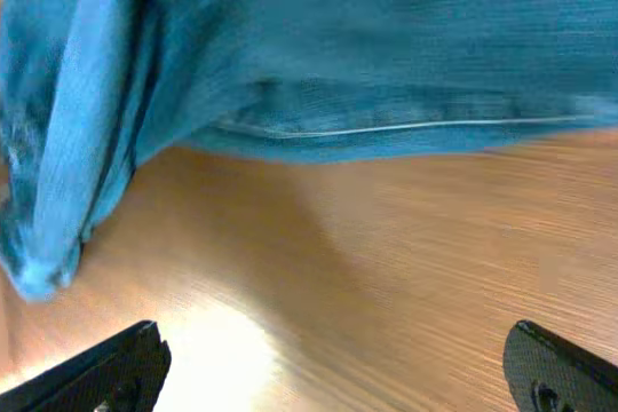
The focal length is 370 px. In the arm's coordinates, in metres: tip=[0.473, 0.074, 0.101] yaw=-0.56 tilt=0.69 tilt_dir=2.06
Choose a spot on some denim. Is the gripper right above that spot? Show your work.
Denim: pixel (287, 80)
Spot straight below the gripper: (464, 257)
Gap right in the picture: about -0.101 m
Gap up in the picture: about 0.094 m
Picture right, in the arm's axes = (cos(yaw), sin(yaw)) = (cos(-0.56), sin(-0.56)) = (0.847, -0.531)
Picture up, in the arm's axes = (-sin(yaw), cos(yaw)) = (0.531, 0.847)
Move = gap right * picture right + gap up * picture up = -0.101 * (0.847, -0.531) + 0.094 * (0.531, 0.847) = (-0.036, 0.133) m
Goal = tip + move = (0.473, 0.074) + (-0.036, 0.133) = (0.437, 0.207) m
Distance to move = sqrt((-0.036)^2 + 0.133^2) = 0.138 m
Lined up (within 0.02 m)? 0.138 >= 0.02, so no
